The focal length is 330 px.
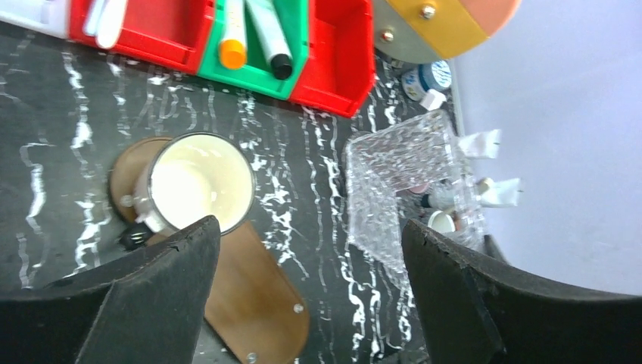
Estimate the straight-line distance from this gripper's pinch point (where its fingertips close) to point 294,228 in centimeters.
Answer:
31.0

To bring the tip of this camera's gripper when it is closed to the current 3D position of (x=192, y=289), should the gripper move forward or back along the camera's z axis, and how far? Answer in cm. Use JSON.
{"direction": "back", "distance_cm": 3.5}

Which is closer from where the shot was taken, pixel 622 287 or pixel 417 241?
pixel 417 241

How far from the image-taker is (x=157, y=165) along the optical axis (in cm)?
24.7

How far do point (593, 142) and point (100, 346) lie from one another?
807 mm

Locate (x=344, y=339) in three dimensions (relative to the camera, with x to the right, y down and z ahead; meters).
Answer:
(0.043, 0.227, 0.480)

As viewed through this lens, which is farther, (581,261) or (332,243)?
(581,261)

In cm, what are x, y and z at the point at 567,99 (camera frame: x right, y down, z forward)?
(50.8, -17.2, 65.1)

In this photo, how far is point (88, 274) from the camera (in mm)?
82

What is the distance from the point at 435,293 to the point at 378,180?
0.685 ft

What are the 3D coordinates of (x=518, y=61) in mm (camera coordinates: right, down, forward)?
(454, -275, 723)

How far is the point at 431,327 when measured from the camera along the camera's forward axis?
4.37 inches

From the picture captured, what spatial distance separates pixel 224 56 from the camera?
357 millimetres

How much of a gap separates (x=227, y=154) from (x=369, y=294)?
353 mm

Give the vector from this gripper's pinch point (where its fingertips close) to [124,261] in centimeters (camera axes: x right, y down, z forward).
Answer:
(-5.1, 0.4, -5.8)

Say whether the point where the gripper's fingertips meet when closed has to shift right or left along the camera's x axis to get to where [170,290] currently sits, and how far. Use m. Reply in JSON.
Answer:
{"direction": "left", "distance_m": 0.041}

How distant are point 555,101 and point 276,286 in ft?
2.210

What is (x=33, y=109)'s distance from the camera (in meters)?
0.303

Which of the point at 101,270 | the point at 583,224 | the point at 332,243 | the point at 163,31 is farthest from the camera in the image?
the point at 583,224

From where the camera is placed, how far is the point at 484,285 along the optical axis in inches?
3.03

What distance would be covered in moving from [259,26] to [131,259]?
40.1 centimetres

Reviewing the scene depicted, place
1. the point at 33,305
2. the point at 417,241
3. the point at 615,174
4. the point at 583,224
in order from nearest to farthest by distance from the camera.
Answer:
the point at 33,305, the point at 417,241, the point at 615,174, the point at 583,224

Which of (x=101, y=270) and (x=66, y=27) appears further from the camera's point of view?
(x=66, y=27)

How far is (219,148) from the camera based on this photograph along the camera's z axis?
28.0cm

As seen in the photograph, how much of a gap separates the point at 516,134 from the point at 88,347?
839mm

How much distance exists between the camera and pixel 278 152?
1.497 ft

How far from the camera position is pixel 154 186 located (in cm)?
24.3
